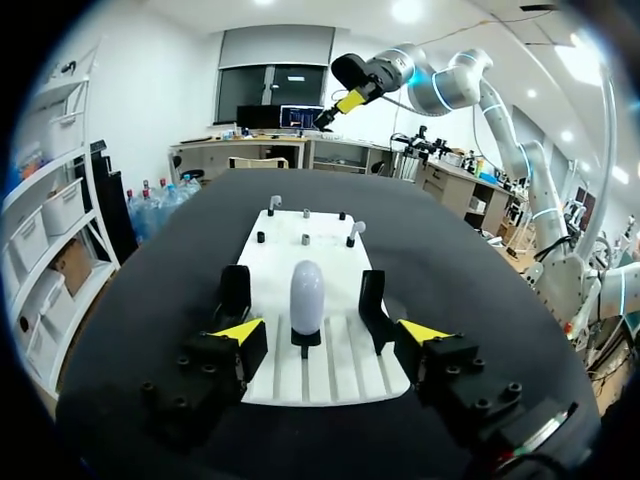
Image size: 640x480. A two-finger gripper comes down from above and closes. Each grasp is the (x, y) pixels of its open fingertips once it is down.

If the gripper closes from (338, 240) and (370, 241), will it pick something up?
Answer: Yes

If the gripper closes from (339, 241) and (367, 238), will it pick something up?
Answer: Yes

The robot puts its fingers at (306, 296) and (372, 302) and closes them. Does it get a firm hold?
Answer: No

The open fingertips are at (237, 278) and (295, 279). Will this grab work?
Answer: No

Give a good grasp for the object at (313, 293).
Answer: [[276, 309], [335, 314]]

